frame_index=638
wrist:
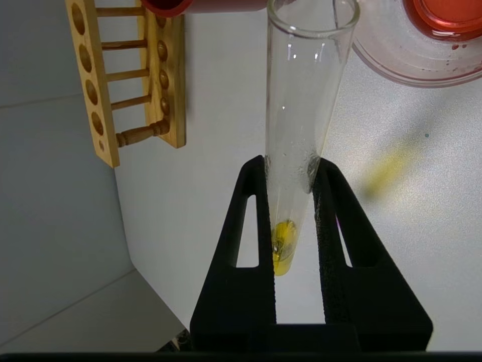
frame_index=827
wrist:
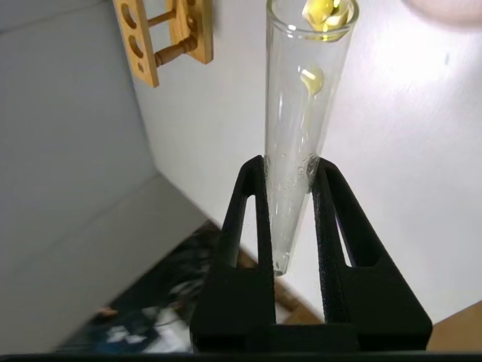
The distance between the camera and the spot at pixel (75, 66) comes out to 20.7 inches.
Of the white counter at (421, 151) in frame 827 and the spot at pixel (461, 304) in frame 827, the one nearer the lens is the white counter at (421, 151) in frame 827.
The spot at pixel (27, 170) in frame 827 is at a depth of 22.1 inches.
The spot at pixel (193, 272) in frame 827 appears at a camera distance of 117.5 inches.
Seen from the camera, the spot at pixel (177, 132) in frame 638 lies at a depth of 14.2 inches.
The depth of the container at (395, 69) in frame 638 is 5.7 inches.
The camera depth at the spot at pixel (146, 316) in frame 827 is 126.7 inches.
